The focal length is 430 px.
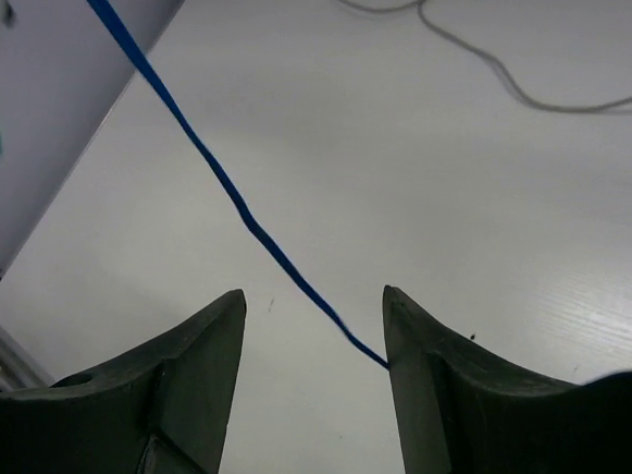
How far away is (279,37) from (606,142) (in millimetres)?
398

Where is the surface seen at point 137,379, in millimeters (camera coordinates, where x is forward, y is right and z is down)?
(74, -31, 25)

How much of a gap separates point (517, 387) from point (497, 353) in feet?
0.86

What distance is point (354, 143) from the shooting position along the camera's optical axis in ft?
1.41

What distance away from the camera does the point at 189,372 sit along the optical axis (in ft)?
0.30

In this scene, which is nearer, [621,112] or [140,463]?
[140,463]

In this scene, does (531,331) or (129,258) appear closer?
(531,331)

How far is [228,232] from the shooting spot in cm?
45.6

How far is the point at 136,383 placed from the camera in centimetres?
7.2

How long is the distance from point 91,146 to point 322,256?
1.437 ft

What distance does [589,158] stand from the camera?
0.33 meters

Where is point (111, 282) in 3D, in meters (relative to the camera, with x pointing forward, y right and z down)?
(0.502, -0.237, 0.053)

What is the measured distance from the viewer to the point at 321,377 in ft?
1.15

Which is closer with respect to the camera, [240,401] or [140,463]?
[140,463]

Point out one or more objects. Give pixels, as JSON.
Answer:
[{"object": "thin blue cable", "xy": [230, 191]}]

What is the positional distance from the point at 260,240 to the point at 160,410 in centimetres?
36.1

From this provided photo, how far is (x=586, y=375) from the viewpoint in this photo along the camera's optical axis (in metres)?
0.27

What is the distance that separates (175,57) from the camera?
2.089ft
